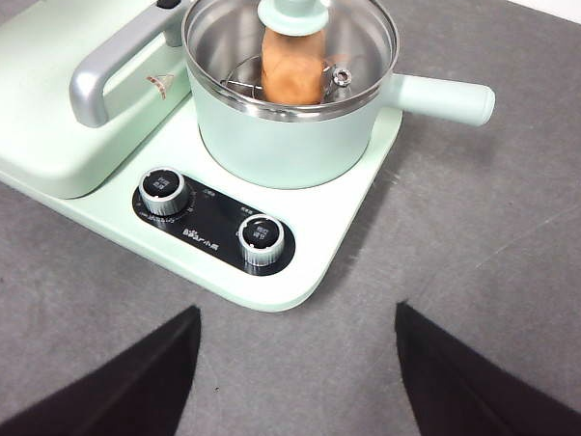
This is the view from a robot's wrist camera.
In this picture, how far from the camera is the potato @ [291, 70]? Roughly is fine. 32 cm
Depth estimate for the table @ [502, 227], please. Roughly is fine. 41 cm
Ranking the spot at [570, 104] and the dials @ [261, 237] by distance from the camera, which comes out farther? The spot at [570, 104]
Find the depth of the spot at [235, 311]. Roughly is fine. 36 cm
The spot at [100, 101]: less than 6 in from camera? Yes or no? No
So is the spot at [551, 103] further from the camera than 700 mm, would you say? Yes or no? No
